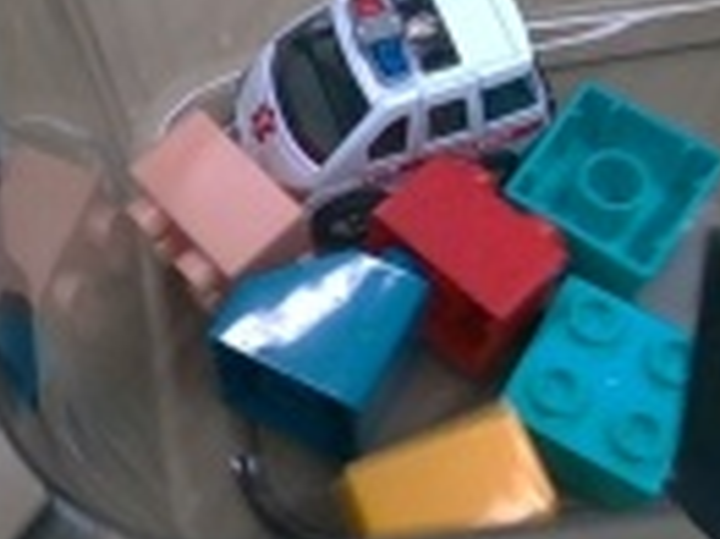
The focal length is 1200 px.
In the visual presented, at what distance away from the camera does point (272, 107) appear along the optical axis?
0.245 m

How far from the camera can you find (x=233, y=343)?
21.9 cm

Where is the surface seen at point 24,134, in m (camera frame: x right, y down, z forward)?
(-0.045, -0.018, 0.156)

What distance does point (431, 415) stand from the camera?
24.7 centimetres

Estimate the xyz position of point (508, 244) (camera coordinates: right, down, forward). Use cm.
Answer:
(2.6, -0.5, 22.9)

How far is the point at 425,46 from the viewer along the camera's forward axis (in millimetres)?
236

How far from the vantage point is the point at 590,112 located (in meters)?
0.254

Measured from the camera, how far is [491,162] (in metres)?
0.251

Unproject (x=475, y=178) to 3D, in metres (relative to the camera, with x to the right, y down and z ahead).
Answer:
(0.021, -0.018, 0.235)

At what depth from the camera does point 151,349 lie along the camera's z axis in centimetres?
24.3

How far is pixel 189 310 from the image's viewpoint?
0.256m

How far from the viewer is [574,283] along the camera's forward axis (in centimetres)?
23.8
